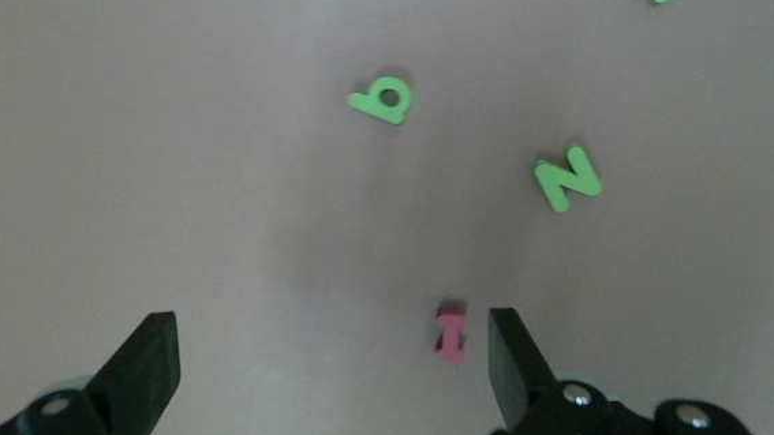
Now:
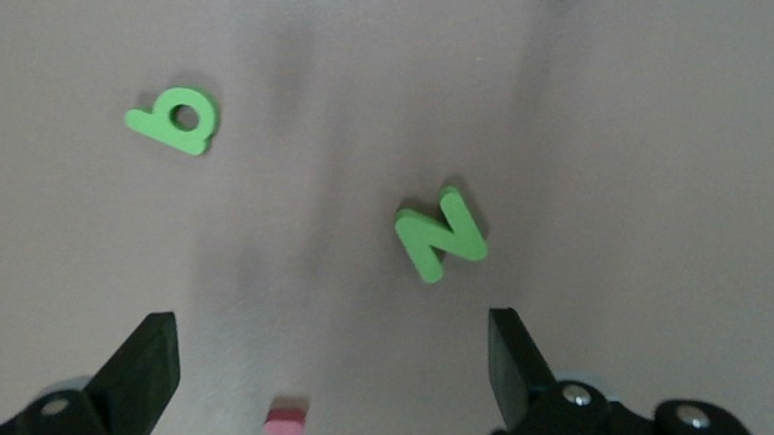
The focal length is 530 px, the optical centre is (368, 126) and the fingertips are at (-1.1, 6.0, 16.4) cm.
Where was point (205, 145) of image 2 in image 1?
[403, 116]
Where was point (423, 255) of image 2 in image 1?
[554, 191]
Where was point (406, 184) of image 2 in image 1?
[541, 141]
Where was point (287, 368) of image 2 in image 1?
[451, 276]
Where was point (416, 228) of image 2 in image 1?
[549, 172]
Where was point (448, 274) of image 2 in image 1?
[572, 206]
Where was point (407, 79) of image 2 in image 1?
[543, 68]
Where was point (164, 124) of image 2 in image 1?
[375, 102]
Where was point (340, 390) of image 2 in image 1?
[489, 295]
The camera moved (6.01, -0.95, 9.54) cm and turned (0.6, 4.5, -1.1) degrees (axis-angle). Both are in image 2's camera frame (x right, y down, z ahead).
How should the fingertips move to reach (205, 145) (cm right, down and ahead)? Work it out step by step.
Same point in image 1: (403, 116)
Lens distortion: small
With the camera's turn undone = (403, 116) rotated by (-0.6, -4.5, 1.1) degrees = (361, 122)
Disparity in x = 361 - 205 = 156 px
Pixels from centre = 361 - 368 = -7 px
Depth = (focal length * move right - pixels from centre * move ahead) / disparity = (530 * 6.01 - (-7) * 9.54) / 156 = (3185.3 - (-66.78)) / 156 = 3252.08 / 156 = 20.8 cm
Right of the camera = (x - centre x) * depth / focal length = (205 - 368) * 20.8 / 530 = -6.4 cm
Down from the camera = (y - centre y) * depth / focal length = (145 - 126) * 20.8 / 530 = 0.7 cm
Offset = (right, down, depth) - fingertips = (-6.4, 0.7, 20.8) - (-1.1, 6.0, 16.4) = (-5.3, -5.3, 4.4) cm
Between the fingers? no
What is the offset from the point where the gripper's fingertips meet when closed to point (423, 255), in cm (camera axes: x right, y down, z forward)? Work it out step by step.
Same point in image 1: (554, 191)
Lens distortion: small
With the camera's turn undone = (554, 191) rotated by (-0.6, -4.5, 1.1) degrees = (507, 198)
Disparity in x = 507 - 423 = 84 px
Pixels from centre = 507 - 368 = 139 px
Depth = (focal length * move right - pixels from centre * move ahead) / disparity = (530 * 6.01 - 139 * 9.54) / 84 = (3185.3 - 1326.06) / 84 = 1859.24 / 84 = 22.1 cm
Right of the camera = (x - centre x) * depth / focal length = (423 - 368) * 22.1 / 530 = 2.3 cm
Down from the camera = (y - centre y) * depth / focal length = (255 - 126) * 22.1 / 530 = 5.4 cm
Offset = (right, down, depth) - fingertips = (2.3, 5.4, 22.1) - (-1.1, 6.0, 16.4) = (3.4, -0.6, 5.7) cm
Between the fingers? no
